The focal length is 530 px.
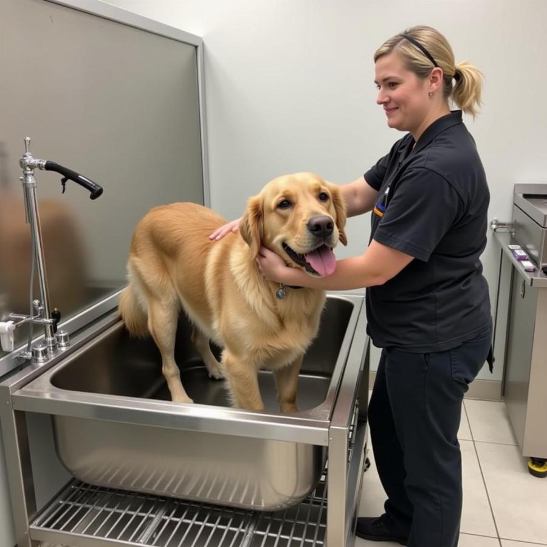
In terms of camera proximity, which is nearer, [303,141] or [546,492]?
[546,492]

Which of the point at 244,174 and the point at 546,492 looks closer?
the point at 546,492

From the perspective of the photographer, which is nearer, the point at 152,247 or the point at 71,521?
the point at 71,521

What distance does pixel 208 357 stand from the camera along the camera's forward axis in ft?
6.69

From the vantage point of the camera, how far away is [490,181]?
2342mm

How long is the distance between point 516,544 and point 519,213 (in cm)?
127

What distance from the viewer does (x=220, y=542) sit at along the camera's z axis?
1.36 metres

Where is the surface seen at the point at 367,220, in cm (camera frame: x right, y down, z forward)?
(44, -25, 249)

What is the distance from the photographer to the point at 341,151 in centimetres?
244

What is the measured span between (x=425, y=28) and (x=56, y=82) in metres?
1.02

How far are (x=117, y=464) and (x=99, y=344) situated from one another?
0.41 metres

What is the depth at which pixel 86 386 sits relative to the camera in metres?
1.57

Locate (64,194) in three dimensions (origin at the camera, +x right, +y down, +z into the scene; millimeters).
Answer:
(-627, -237, 1585)

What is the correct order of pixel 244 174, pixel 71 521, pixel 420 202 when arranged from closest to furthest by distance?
pixel 420 202, pixel 71 521, pixel 244 174

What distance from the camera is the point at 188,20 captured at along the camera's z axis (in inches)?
96.2

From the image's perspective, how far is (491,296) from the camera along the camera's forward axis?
247 cm

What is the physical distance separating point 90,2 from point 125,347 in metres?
1.10

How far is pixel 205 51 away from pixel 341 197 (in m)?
1.43

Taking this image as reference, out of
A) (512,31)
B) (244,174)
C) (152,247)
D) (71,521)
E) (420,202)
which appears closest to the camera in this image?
(420,202)

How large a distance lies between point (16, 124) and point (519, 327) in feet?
6.54

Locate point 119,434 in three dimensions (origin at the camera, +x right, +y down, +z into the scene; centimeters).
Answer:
(-38, 40, 132)

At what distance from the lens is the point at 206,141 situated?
2568mm

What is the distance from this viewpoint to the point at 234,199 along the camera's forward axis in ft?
8.60
